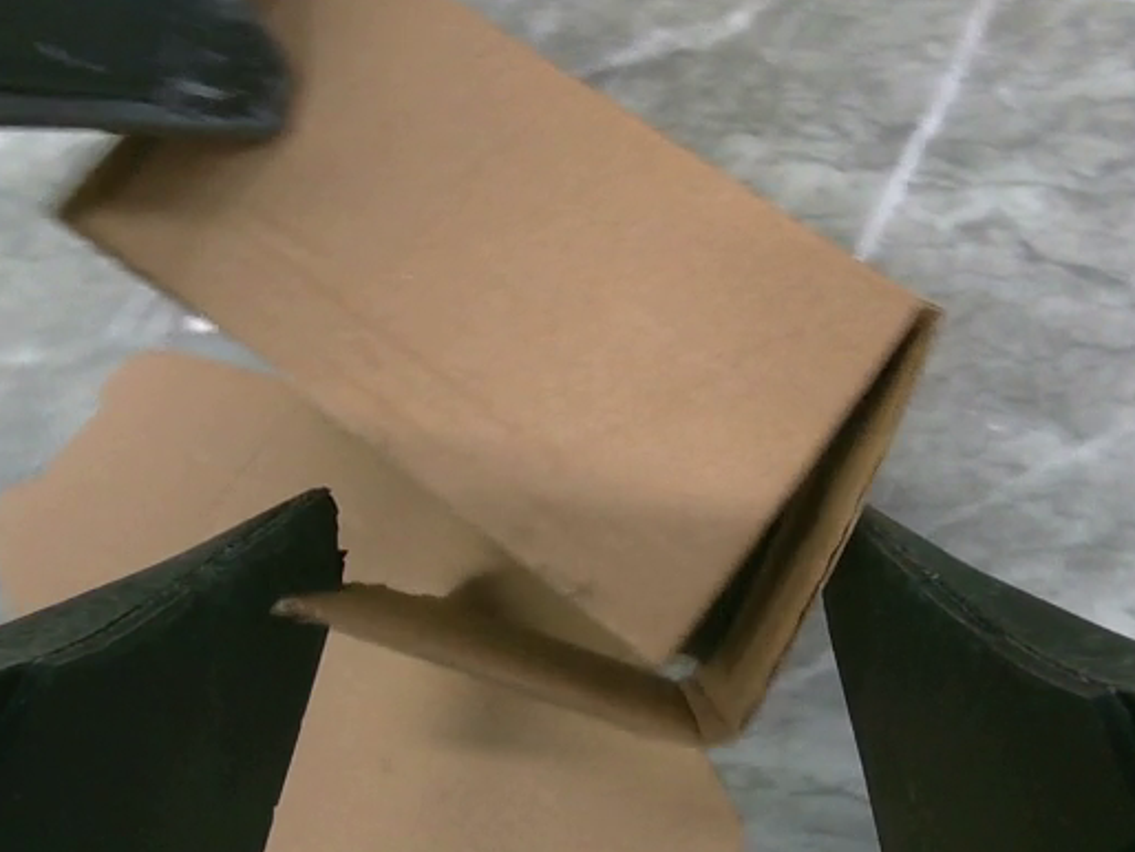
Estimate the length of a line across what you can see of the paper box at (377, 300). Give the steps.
Physical size ≈ 11.6 cm
Edge pixels: (132, 141), (817, 585)
Size in the image = sqrt((817 - 132)^2 + (585 - 141)^2) = 816 px
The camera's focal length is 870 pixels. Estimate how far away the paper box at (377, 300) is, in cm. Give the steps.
Depth = focal length * physical size / size in the image = 870 * 11.6 / 816 = 12.4 cm
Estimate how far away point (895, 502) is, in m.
0.206
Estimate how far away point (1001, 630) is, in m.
0.088
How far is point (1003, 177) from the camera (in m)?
0.223
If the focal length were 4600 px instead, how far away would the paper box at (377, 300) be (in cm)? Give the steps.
Depth = focal length * physical size / size in the image = 4600 * 11.6 / 816 = 65.4 cm
